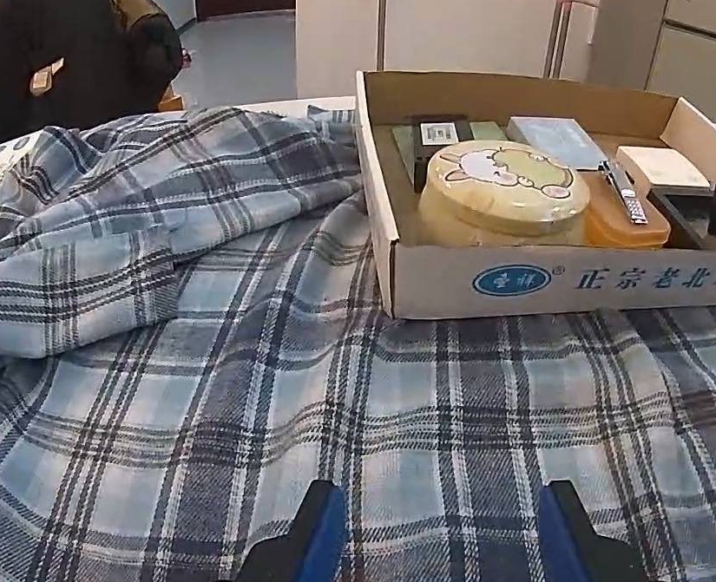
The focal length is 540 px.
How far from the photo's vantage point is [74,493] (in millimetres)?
157

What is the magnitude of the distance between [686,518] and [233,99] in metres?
2.542

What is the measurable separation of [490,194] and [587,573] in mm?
149

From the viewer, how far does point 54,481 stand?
0.160m

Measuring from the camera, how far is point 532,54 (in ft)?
5.033

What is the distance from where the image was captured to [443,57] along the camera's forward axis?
1.572 meters

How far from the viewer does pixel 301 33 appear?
1546mm

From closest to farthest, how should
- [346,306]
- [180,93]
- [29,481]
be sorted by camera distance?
[29,481]
[346,306]
[180,93]

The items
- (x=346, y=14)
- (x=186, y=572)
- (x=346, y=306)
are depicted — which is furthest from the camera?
(x=346, y=14)

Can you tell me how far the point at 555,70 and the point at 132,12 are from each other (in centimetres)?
114.9

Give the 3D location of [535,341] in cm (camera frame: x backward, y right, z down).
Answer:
(-20.5, 7.1, 2.0)

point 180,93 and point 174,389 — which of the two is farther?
point 180,93

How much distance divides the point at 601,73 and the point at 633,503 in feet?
5.254

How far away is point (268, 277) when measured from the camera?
9.31 inches

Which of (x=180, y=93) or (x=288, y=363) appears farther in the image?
(x=180, y=93)

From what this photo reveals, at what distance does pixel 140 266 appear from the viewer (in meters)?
0.221

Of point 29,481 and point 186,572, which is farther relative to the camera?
point 29,481

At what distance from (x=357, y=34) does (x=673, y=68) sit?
0.927 m

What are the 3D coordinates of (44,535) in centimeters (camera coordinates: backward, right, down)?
(-14.3, -10.9, 7.6)

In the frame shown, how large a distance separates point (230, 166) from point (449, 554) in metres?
0.221

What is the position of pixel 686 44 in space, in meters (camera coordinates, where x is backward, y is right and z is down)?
(-1.026, 0.762, -0.638)

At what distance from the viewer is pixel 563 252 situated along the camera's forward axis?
18.9 centimetres

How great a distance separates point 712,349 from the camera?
0.658ft
